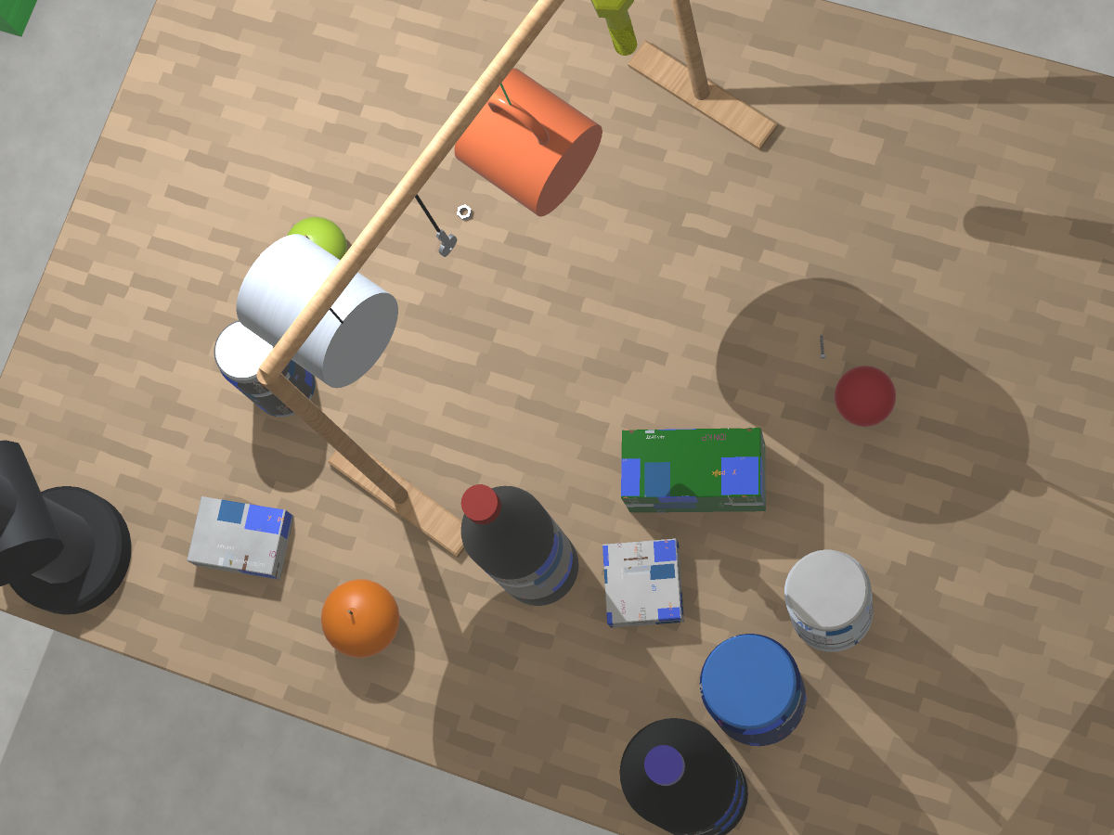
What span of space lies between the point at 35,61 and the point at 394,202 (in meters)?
1.595

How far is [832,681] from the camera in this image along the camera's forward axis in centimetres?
198.2

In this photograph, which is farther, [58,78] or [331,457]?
[58,78]

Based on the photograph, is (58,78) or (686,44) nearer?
(686,44)

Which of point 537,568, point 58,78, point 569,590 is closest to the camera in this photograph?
point 537,568

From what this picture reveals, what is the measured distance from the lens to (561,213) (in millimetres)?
2130

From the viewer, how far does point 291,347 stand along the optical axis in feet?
5.363

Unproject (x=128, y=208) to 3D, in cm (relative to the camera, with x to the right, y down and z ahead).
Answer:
(-43.4, -21.2, 220.2)

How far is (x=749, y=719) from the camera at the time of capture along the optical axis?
1.851m

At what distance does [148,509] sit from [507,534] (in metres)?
0.467

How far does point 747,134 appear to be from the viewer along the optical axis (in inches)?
82.95

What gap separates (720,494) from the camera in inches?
77.44

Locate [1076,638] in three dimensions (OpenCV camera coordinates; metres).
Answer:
(0.468, 0.199, 1.958)

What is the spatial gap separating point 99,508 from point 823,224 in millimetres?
748

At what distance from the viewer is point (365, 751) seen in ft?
9.094

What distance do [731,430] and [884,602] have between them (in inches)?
8.34

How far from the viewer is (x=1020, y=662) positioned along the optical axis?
1.960 metres
